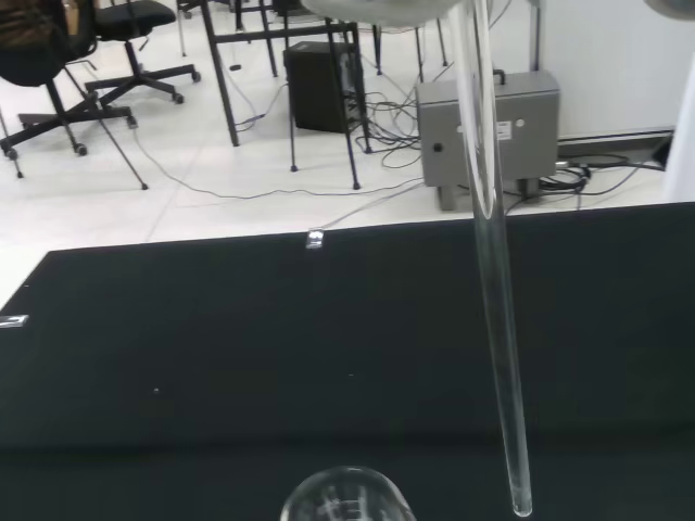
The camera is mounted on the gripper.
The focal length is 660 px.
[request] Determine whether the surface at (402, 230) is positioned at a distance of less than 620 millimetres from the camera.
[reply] No.
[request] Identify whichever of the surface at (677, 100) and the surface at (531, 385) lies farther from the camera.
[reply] The surface at (677, 100).
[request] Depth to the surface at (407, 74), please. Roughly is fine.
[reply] 3505 millimetres.
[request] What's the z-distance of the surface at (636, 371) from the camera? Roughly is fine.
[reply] 557 millimetres.
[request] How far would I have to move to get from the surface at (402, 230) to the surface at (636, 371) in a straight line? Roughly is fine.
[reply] 325 millimetres.
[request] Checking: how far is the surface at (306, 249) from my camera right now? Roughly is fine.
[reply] 785 millimetres.
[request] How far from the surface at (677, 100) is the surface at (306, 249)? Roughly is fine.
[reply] 2020 millimetres.
